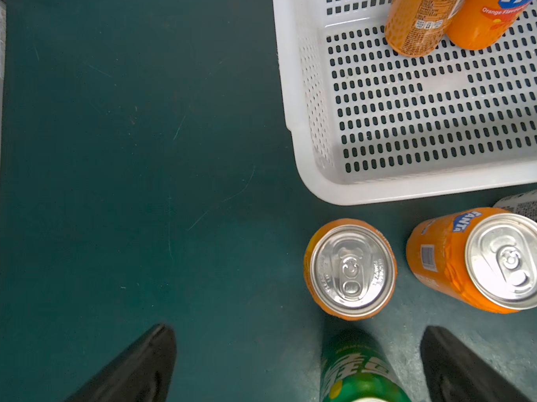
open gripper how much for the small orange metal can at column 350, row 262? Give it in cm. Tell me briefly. 5.9 cm or so.
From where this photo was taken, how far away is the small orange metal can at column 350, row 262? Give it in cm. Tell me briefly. Close to 17.2 cm.
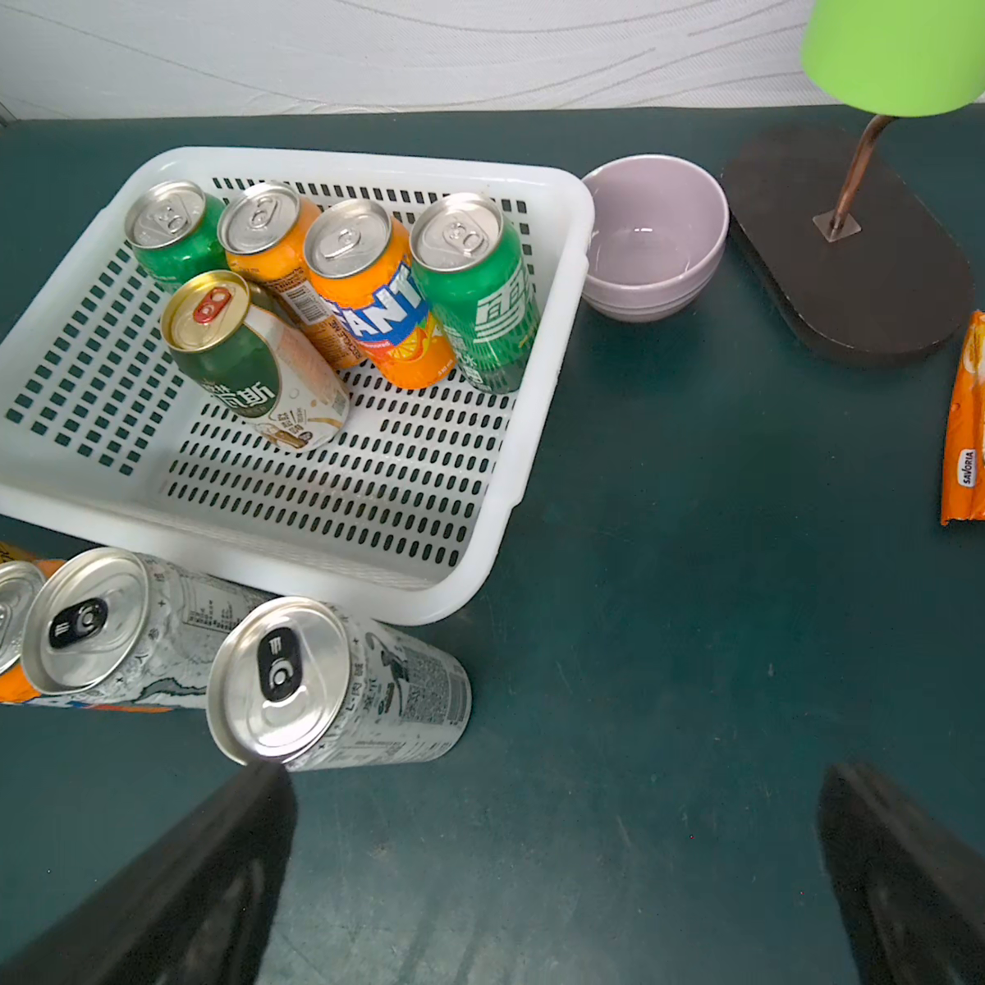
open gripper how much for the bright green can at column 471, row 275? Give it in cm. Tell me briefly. 5.8 cm or so.
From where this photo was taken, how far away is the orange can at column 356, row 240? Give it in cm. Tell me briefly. Close to 32.2 cm.
